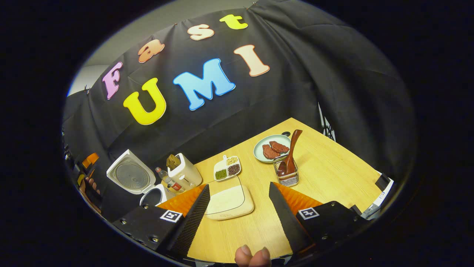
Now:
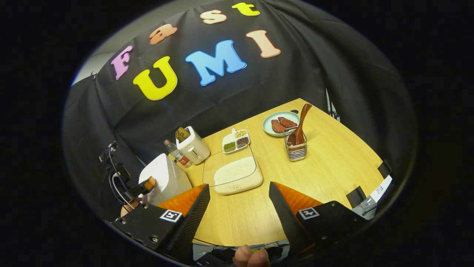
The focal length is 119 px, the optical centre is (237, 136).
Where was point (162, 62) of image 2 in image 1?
[150, 85]
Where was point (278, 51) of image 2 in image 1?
[267, 68]
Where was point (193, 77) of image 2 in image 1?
[182, 101]
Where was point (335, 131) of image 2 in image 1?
[329, 152]
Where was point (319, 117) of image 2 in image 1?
[312, 138]
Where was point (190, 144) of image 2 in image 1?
[181, 172]
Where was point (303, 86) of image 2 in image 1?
[294, 103]
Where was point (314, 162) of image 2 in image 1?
[307, 186]
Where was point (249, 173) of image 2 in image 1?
[240, 201]
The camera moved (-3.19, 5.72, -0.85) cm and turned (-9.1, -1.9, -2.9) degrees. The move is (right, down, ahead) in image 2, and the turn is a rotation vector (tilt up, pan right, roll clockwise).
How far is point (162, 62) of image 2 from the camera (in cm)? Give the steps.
Same point in image 1: (150, 85)
Lens distortion: too large to triangulate
Estimated depth ≈ 50.3 cm
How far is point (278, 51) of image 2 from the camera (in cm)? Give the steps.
Same point in image 1: (267, 68)
Lens distortion: too large to triangulate
Estimated depth ≈ 59.7 cm
